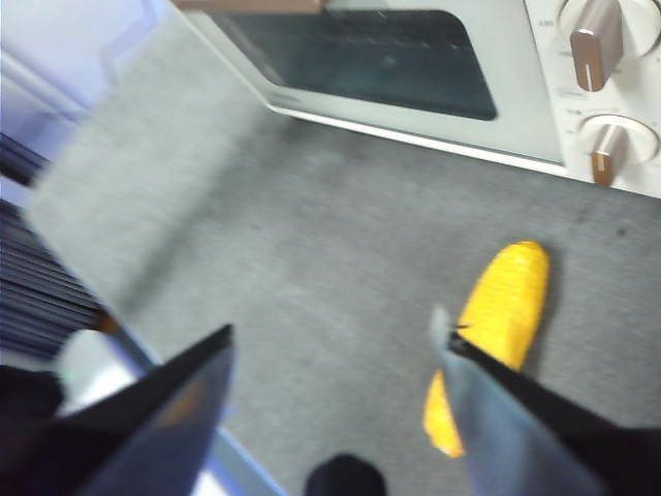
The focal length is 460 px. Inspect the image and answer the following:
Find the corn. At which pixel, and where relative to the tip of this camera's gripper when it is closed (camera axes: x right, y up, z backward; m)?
(506, 310), offset (0.098, -0.012, -0.139)

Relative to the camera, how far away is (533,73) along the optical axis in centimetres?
22.0

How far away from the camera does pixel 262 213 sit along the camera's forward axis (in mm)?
457

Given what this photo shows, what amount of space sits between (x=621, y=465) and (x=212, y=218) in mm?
467

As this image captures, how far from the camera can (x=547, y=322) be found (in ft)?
0.95

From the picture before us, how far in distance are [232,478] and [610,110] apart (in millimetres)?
340

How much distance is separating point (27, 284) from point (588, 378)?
5.023 feet

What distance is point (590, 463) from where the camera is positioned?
0.220ft

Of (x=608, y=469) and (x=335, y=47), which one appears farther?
(x=335, y=47)

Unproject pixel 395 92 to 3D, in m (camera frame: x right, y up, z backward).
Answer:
(0.038, 0.104, -0.314)

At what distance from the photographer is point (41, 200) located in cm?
71.1

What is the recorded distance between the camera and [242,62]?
41.5cm

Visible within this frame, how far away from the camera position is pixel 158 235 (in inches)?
20.67

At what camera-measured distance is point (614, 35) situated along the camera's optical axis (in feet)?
0.56

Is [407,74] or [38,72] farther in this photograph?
[38,72]

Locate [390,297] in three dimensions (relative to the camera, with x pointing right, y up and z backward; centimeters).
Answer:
(3.9, -3.8, -34.8)

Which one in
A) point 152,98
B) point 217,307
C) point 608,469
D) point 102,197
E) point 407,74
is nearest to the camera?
point 608,469

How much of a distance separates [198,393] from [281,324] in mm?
289
